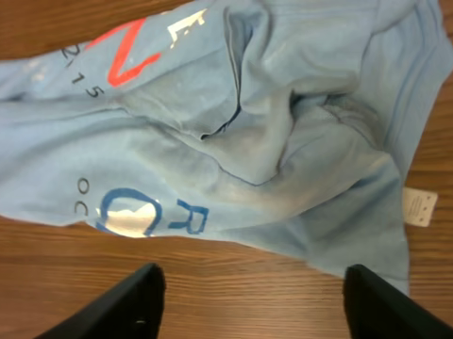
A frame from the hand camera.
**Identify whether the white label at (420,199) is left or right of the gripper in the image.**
That's right.

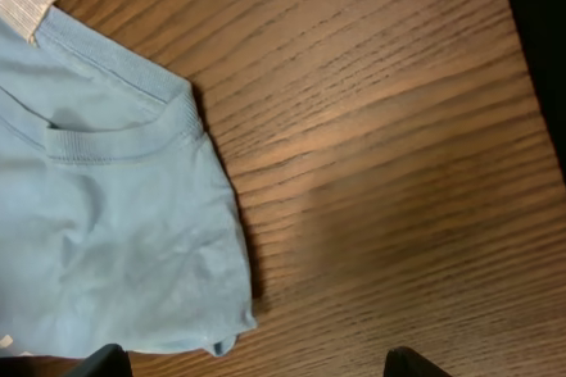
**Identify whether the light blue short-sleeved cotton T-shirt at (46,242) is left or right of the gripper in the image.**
That's left.

